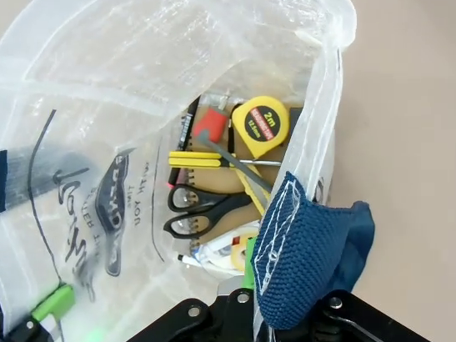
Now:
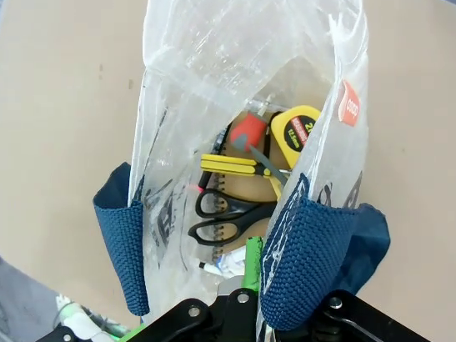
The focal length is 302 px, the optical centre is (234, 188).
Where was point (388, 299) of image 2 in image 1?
[365, 280]
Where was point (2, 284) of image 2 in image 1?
out of view
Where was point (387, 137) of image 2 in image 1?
[350, 112]
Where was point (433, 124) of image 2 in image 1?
[399, 98]
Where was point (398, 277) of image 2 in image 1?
[373, 256]
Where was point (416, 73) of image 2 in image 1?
[377, 47]
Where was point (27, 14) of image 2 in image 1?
[2, 16]
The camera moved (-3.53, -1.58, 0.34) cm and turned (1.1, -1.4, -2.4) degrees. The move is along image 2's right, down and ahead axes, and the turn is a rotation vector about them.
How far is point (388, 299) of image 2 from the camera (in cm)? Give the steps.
Match in image 1: (365, 280)
Lens distortion: too large to triangulate
Depth: about 38.5 cm
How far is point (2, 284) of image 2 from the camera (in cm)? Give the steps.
Match in image 1: out of view, so can't triangulate
Depth: about 109.1 cm
